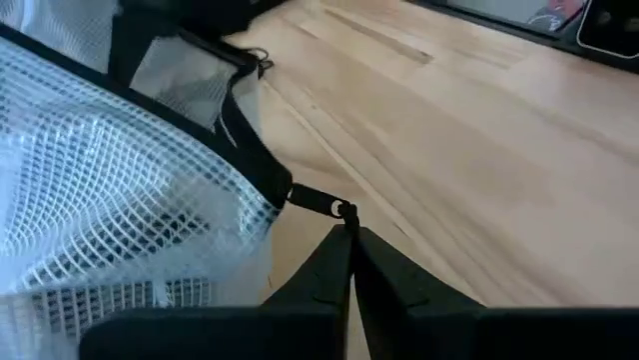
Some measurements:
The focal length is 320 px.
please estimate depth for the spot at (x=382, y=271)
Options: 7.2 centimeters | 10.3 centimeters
7.2 centimeters
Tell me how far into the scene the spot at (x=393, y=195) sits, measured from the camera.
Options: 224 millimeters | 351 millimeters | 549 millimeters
224 millimeters
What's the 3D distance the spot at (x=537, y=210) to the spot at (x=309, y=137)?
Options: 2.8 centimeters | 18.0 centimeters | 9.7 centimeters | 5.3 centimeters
18.0 centimeters
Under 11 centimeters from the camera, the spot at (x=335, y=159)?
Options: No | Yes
No
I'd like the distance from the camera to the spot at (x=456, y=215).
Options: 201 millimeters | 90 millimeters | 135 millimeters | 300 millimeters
201 millimeters
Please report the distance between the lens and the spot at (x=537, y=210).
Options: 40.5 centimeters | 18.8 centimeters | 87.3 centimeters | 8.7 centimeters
18.8 centimeters
